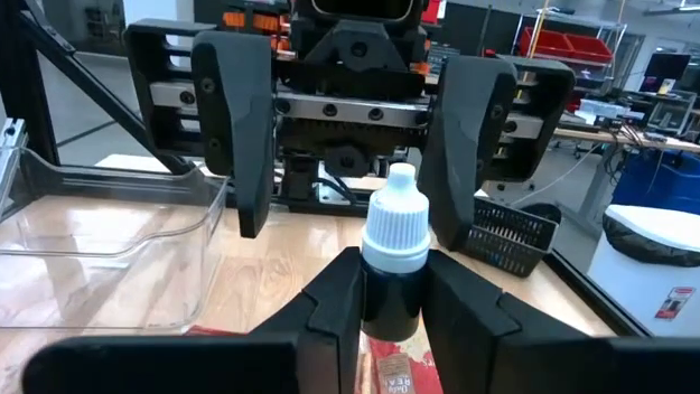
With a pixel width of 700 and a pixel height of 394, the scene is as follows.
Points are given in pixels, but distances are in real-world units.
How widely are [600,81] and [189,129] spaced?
4.55 metres

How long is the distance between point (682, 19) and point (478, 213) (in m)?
5.84

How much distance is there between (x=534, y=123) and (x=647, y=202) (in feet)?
9.75

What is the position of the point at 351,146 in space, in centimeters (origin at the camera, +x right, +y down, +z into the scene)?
(0.1, -2.5, 17.6)

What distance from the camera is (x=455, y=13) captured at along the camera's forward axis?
427.5 centimetres

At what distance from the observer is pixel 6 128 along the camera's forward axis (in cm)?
46.7

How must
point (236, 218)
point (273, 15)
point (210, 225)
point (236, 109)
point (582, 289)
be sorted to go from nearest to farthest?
point (236, 109) → point (210, 225) → point (582, 289) → point (236, 218) → point (273, 15)

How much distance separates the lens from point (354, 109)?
0.524 feet

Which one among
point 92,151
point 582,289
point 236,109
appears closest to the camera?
point 236,109

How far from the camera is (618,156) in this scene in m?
2.62

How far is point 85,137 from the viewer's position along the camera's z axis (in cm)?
294.5

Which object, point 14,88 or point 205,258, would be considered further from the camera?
point 14,88

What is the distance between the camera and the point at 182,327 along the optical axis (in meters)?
0.33

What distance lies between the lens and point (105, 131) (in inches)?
123.95

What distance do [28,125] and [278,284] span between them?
40.4 centimetres

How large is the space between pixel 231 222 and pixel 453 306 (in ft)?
1.59

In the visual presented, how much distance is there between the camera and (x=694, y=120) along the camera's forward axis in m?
4.68

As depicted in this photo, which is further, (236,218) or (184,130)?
(236,218)

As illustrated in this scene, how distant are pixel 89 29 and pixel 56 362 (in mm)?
5760

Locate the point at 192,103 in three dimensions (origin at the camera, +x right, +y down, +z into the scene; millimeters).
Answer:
(-70, -41, 160)

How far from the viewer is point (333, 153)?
18.0 cm

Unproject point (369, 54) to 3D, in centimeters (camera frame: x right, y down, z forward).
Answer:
(0.8, -6.2, 15.8)

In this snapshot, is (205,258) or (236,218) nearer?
(205,258)
